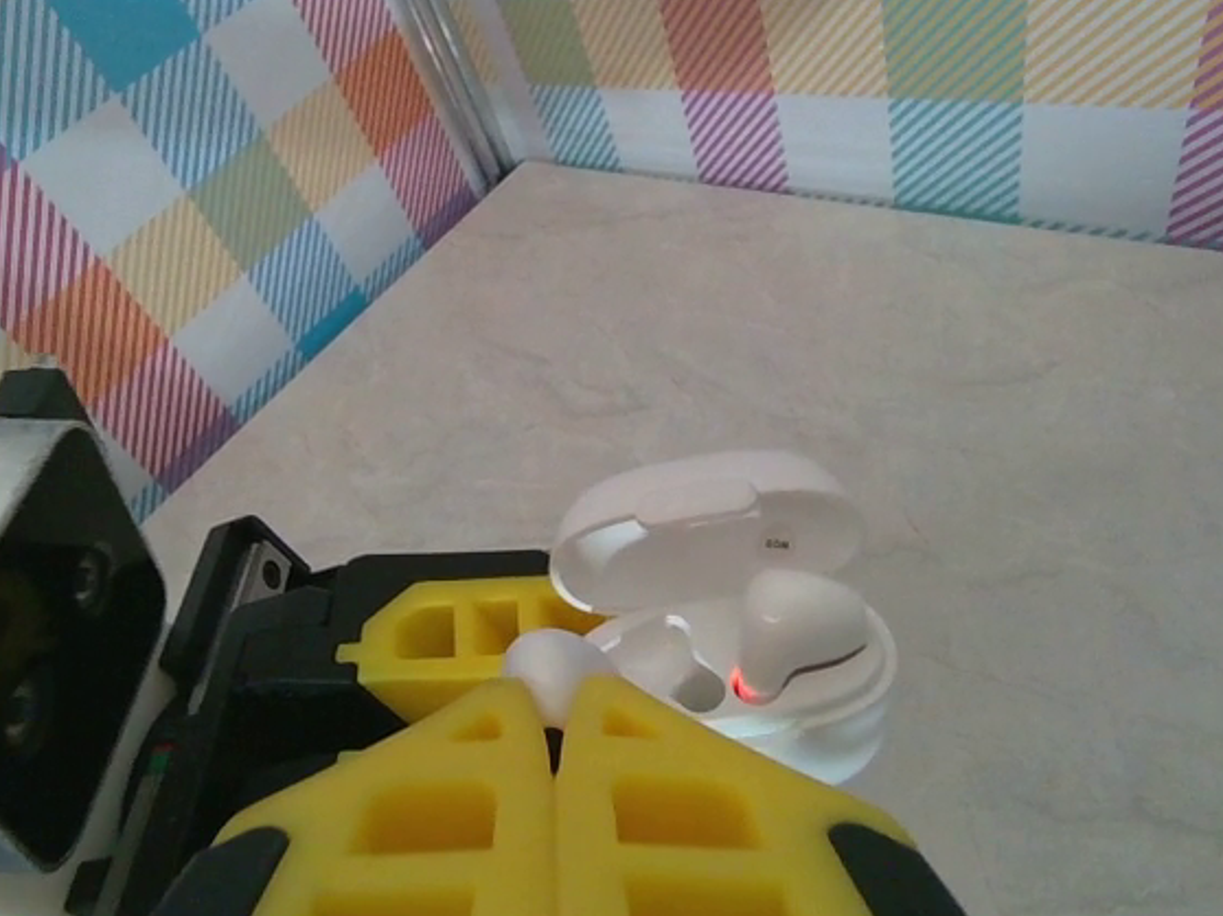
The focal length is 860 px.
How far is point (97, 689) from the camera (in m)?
0.109
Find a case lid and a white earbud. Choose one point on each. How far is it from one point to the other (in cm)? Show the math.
Case lid: pixel (678, 531), depth ≈ 12.0 cm
White earbud: pixel (805, 623), depth ≈ 11.2 cm
Offset in the image plane ≈ 1.9 cm
Depth offset = 12.0 - 11.2 = 0.8 cm
Total distance = sqrt(offset in the image plane^2 + depth offset^2) = sqrt(1.9^2 + 0.8^2) = 2.1 cm
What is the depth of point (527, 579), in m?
0.146
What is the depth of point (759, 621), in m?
0.112
